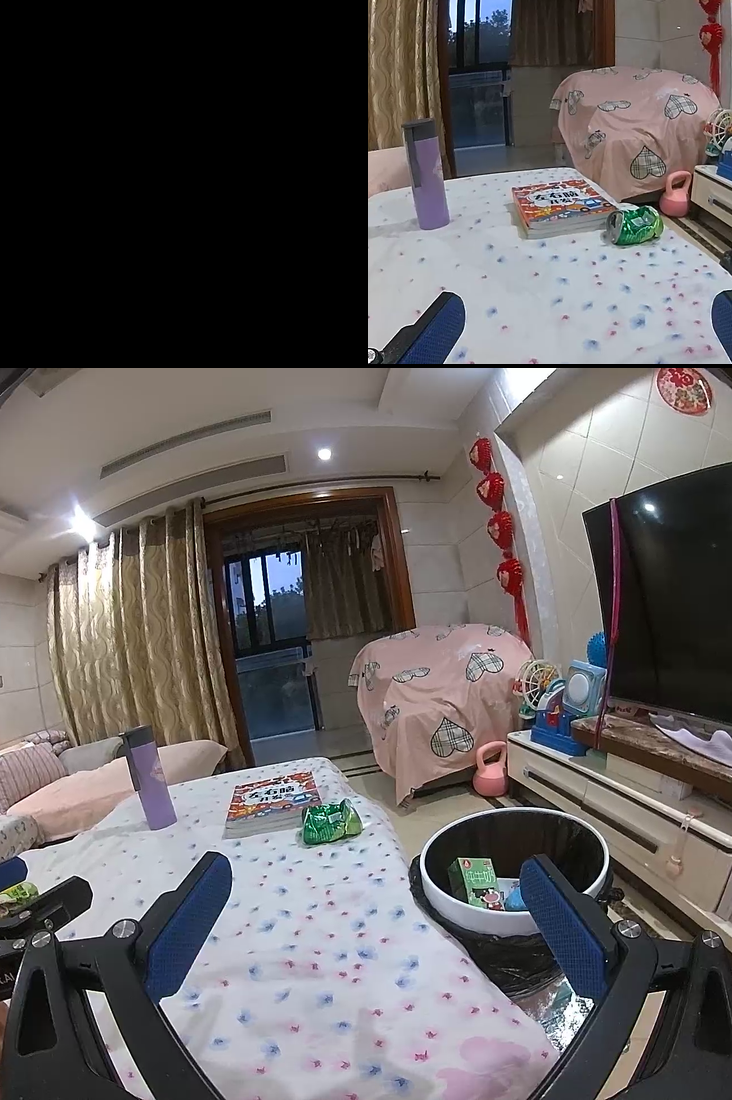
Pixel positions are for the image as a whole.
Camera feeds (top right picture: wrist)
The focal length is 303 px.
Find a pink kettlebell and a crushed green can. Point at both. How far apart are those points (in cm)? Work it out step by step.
Pink kettlebell: pixel (676, 193), depth: about 168.2 cm
Crushed green can: pixel (635, 224), depth: about 48.3 cm
Difference in the image plane: about 45.8 cm
Depth difference = 168.2 - 48.3 = 119.9 cm
Distance = sqrt(difference in the image plane^2 + depth difference^2) = sqrt(45.8^2 + 119.9^2) = 128.3 cm
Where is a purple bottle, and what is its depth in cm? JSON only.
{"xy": [426, 174], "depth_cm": 46.3}
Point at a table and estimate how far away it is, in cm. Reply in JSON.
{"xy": [551, 326], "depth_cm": 30.1}
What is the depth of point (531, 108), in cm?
358.4
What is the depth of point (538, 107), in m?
3.593
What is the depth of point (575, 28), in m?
3.338
